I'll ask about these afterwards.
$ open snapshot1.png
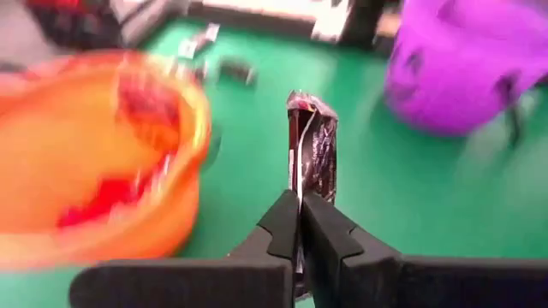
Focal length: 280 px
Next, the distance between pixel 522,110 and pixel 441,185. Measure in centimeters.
Approximately 22.4 cm.
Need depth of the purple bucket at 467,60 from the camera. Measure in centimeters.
28.1 cm, roughly.
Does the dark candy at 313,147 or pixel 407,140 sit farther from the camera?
Pixel 407,140 sits farther back.
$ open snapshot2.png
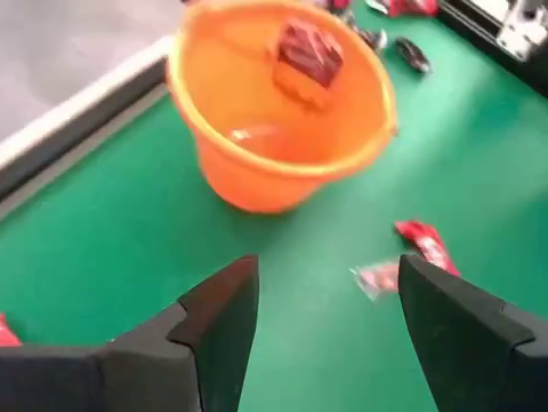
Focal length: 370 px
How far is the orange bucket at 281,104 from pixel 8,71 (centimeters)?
Around 137.1 cm.
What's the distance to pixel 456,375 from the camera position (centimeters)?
7.3 cm.
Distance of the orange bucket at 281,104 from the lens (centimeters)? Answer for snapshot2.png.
I'd say 37.3 cm.
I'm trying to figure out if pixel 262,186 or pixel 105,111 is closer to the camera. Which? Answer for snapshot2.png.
The closer one is pixel 262,186.
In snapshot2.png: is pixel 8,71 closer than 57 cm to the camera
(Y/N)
N
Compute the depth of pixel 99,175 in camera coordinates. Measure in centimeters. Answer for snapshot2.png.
About 34.6 cm from the camera.
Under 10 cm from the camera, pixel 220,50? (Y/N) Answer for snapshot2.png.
N
